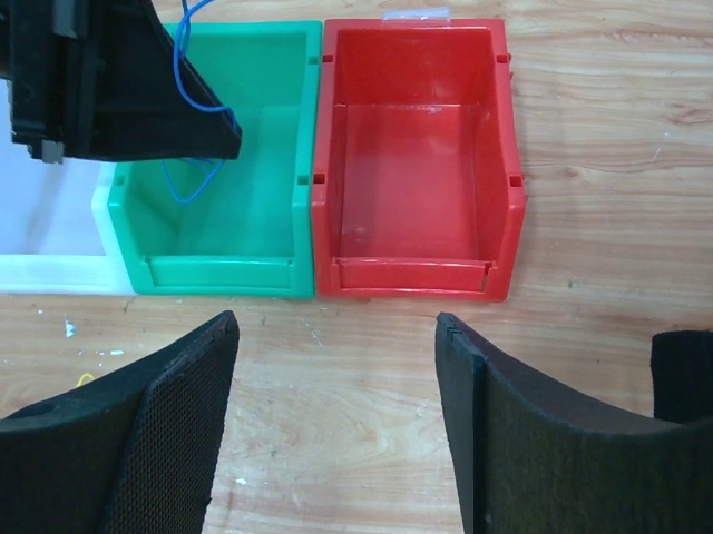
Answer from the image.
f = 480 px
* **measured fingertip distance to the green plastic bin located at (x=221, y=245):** 22.7 cm
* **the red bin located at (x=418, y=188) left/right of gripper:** Right
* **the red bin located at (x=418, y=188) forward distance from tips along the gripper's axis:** 19.4 cm
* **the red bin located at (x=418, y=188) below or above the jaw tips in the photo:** Above
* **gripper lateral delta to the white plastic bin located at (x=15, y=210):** Left by 24.9 cm
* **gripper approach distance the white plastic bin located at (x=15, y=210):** 17.6 cm
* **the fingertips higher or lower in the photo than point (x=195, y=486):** Higher
